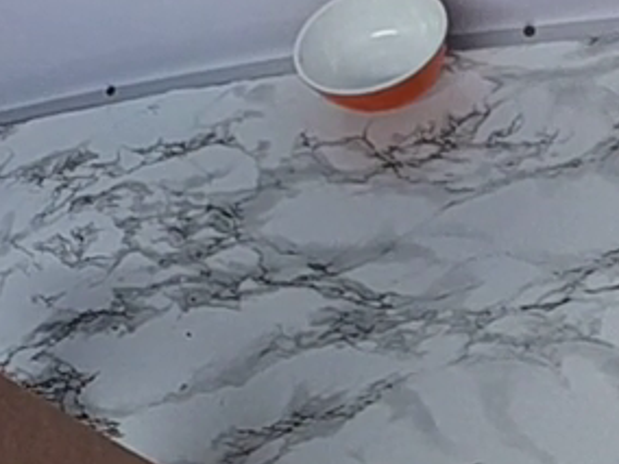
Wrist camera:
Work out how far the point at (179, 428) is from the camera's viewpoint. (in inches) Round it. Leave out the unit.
19
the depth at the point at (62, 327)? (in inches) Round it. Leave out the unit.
22
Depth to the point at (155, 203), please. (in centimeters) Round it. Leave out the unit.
61
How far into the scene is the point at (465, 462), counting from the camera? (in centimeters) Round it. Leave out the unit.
40
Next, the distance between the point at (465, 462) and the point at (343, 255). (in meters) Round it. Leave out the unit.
0.17
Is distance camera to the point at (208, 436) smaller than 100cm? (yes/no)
Yes
